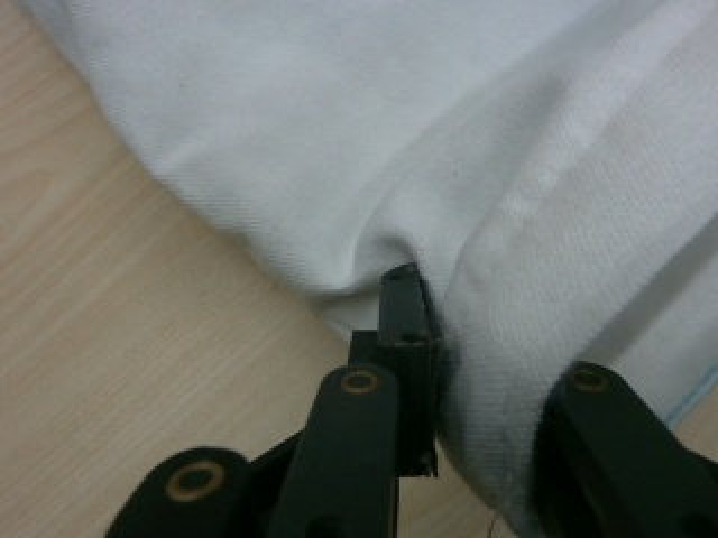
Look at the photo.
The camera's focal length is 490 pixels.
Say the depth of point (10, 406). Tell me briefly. Approximately 16.2 centimetres.
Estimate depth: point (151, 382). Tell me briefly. Around 15.9 centimetres.
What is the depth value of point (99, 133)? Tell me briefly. 18.5 centimetres, roughly.
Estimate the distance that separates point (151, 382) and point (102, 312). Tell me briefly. ~3.0 centimetres
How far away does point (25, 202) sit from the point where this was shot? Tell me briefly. Looks like 18.1 centimetres.
